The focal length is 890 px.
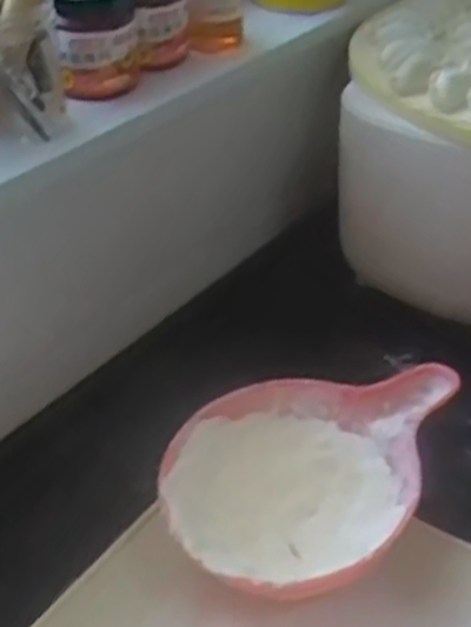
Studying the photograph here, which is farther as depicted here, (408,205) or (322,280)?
(322,280)

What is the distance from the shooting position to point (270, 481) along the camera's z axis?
2.164 feet

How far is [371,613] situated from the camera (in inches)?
23.37

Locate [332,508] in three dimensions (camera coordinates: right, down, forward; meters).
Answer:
(0.068, 0.136, 0.641)

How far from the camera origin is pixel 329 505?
64.3 centimetres

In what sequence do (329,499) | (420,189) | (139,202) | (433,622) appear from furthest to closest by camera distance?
(139,202)
(420,189)
(329,499)
(433,622)

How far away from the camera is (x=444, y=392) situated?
654 mm

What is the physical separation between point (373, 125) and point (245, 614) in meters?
0.39

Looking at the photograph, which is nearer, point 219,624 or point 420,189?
point 219,624

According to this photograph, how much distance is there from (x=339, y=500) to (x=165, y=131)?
0.38 metres

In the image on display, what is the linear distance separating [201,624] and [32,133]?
0.35 meters

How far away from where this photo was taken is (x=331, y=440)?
658 millimetres

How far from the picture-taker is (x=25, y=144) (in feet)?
2.11

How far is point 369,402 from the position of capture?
66.2cm

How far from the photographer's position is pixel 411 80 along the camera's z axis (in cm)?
71.3

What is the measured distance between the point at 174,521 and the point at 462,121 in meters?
0.36

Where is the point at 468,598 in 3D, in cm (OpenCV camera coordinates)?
(15.0, 18.2, 59.1)

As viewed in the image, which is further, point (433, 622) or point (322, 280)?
point (322, 280)

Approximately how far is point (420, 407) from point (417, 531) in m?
0.09

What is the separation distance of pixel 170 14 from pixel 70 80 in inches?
4.25

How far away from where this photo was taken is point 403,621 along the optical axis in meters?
0.59

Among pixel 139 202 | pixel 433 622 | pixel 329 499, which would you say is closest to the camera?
pixel 433 622

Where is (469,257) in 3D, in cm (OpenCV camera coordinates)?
(21.2, -5.1, 80.1)
